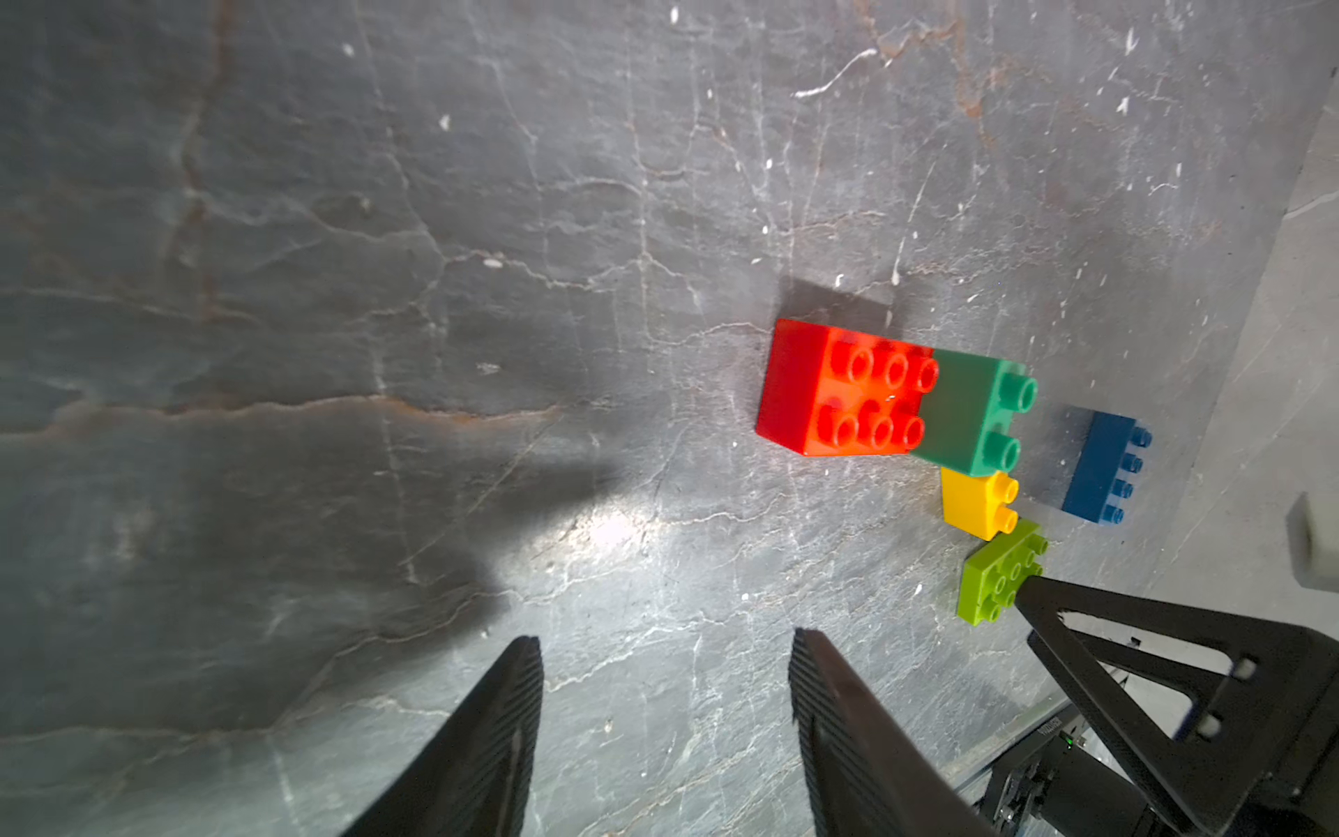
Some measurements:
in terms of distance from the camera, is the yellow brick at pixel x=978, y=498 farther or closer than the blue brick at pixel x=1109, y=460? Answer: closer
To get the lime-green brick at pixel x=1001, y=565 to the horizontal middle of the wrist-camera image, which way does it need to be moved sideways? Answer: left
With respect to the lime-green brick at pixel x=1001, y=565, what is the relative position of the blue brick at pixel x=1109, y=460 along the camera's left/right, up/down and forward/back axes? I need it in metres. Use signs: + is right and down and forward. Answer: 0.102, -0.044, 0.050
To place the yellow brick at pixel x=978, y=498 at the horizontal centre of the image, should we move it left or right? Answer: left
